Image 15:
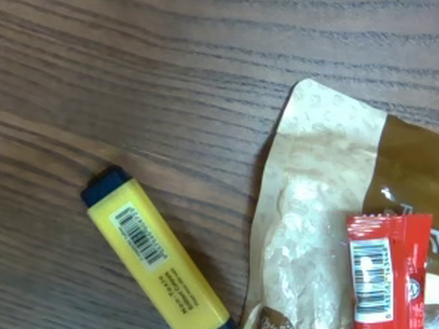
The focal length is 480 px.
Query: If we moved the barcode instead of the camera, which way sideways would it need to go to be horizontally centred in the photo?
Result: left
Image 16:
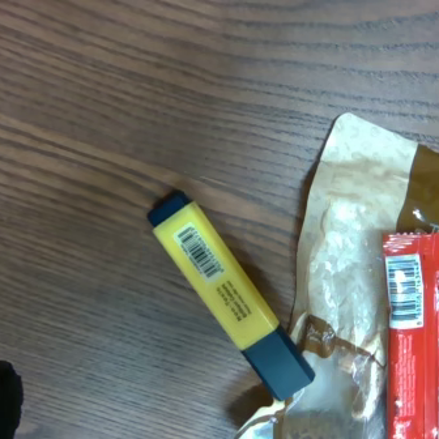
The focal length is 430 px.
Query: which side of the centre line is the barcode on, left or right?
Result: right
